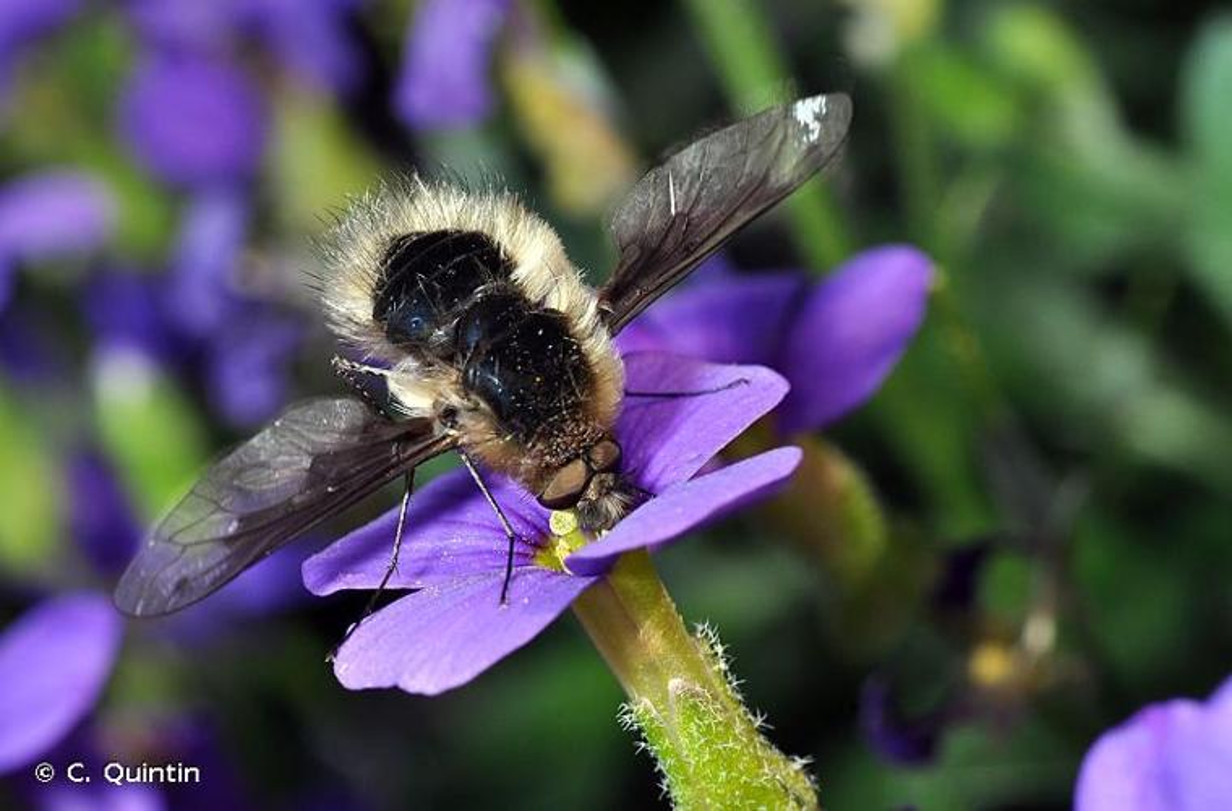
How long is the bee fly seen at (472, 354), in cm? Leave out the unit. 2.2
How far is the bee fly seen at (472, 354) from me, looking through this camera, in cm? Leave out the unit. 7.5
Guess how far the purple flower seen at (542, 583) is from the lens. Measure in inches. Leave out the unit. 2.8
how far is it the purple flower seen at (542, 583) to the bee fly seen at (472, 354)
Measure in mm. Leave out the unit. 7
